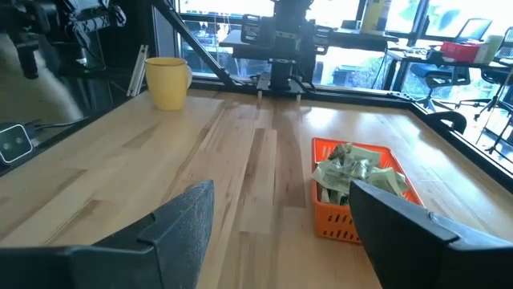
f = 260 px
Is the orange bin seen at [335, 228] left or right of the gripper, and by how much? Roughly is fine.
7 centimeters to the right.
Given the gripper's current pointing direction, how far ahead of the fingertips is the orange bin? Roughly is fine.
About 13 centimeters.
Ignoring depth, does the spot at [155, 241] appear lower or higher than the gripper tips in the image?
Lower.
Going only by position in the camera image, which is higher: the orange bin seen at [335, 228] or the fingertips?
The fingertips.
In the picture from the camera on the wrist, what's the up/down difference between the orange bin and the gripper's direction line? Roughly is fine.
12 centimeters down.
